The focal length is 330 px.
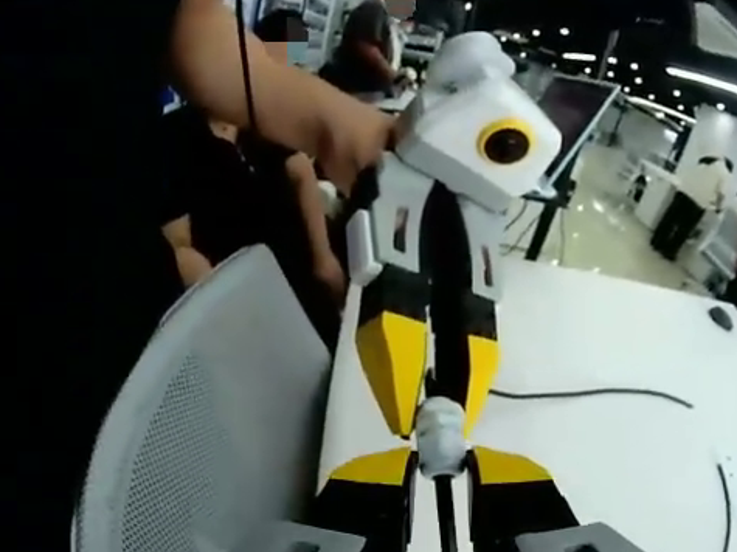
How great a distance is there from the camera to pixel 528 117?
0.368ft

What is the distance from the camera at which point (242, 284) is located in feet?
0.90

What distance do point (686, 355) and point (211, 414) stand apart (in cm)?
75.8

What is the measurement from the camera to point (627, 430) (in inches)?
11.59

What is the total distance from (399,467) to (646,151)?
605.1cm

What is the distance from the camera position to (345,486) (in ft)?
0.25

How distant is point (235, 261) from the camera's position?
27.3cm

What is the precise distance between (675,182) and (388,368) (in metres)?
4.04

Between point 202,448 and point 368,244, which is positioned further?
point 202,448

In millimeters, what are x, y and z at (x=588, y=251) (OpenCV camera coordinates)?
(1758, -217, 2216)

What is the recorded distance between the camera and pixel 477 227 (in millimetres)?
159

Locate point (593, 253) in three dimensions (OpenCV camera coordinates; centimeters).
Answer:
(180.2, -20.6, 220.6)

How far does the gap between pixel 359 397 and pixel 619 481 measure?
0.33 m

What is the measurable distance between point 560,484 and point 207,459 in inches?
13.51

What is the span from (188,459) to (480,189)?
0.27 meters

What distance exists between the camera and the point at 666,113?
10.497 ft

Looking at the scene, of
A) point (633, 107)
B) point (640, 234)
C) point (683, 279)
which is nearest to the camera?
point (683, 279)

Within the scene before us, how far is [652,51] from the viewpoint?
2594 millimetres

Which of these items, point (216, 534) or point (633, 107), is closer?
point (216, 534)

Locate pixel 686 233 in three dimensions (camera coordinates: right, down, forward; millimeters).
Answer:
(3080, -489, 2079)

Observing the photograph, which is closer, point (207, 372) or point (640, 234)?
point (207, 372)

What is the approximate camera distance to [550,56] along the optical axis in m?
3.83

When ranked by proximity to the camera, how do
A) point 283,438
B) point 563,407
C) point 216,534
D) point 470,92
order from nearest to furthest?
1. point 470,92
2. point 216,534
3. point 283,438
4. point 563,407
